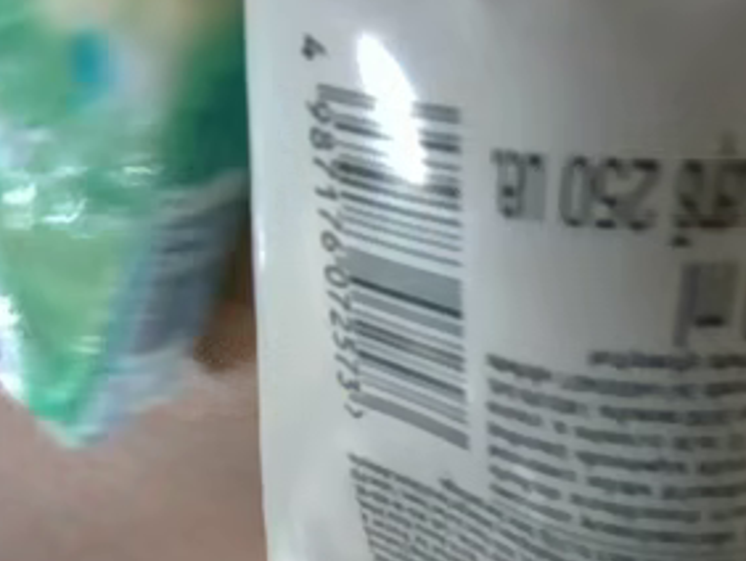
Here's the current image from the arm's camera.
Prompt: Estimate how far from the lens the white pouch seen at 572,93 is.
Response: About 0.056 m from the camera.

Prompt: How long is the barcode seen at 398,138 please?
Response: Around 0.025 m, longest side.

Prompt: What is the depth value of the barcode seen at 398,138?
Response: It's 0.060 m away.

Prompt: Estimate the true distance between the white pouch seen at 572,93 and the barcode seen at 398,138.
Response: It's about 0.013 m.

